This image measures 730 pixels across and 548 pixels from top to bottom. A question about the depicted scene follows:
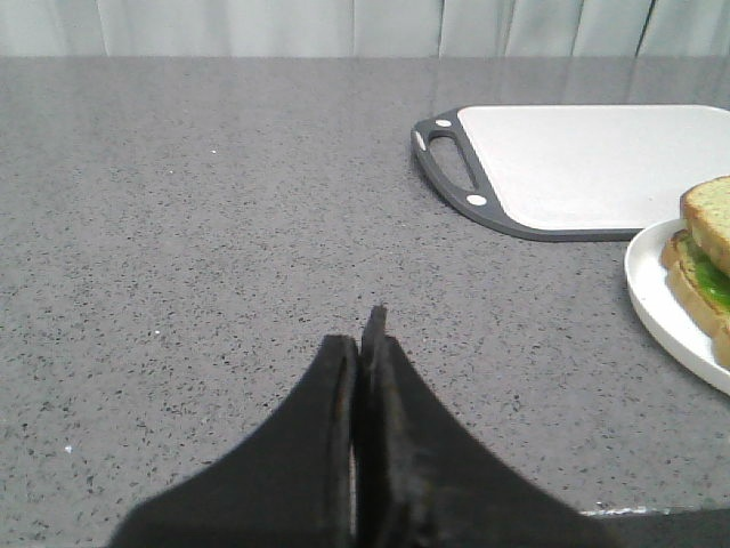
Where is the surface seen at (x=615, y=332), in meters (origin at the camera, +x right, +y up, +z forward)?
(0.147, -0.050, 0.332)

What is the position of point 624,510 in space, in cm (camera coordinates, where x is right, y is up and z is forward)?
(11.1, -11.2, 24.1)

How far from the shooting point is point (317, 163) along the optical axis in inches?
19.80

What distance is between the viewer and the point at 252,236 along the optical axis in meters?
0.406

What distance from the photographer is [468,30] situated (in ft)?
2.453

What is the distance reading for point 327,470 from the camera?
0.068 m

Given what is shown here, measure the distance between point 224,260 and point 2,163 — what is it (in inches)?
10.03

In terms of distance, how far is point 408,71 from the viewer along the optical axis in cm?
71.7

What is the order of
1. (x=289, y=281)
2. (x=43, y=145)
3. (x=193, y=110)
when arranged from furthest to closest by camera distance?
1. (x=193, y=110)
2. (x=43, y=145)
3. (x=289, y=281)

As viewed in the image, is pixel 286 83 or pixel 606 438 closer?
pixel 606 438

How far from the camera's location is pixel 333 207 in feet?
1.453

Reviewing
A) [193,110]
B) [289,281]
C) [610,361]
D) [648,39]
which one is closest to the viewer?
[610,361]

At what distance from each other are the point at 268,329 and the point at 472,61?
1.845 feet

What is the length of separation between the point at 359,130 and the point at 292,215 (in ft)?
0.564

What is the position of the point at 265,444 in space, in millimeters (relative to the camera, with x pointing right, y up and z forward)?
(-14, -26, 76)

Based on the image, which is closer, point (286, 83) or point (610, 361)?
point (610, 361)

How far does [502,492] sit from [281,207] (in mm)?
390

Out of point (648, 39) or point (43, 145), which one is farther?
point (648, 39)

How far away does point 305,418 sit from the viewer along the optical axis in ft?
0.276

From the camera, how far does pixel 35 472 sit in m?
0.250

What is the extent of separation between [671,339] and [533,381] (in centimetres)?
7.9

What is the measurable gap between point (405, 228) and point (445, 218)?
36mm

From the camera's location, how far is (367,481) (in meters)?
0.089
